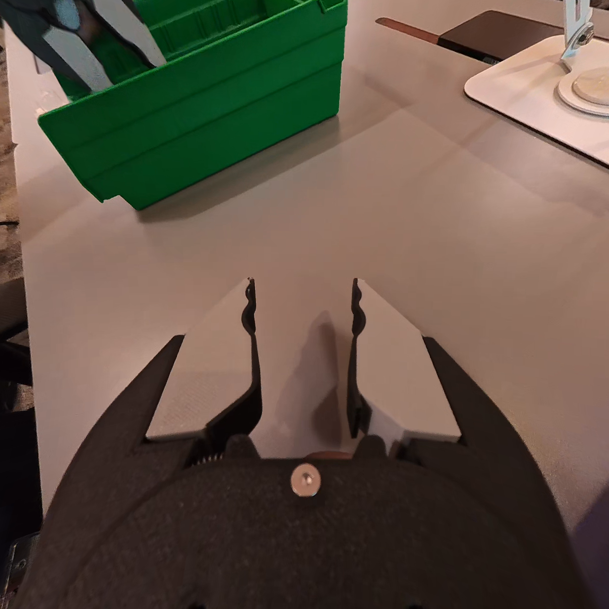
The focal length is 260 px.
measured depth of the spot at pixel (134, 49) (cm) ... 26.2
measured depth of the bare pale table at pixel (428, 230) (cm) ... 21.9
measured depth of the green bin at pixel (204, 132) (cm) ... 25.2
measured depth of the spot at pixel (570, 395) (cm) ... 15.3
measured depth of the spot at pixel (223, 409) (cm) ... 6.7
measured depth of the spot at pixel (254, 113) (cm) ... 26.2
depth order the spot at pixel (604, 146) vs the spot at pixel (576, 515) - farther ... spot at pixel (604, 146)
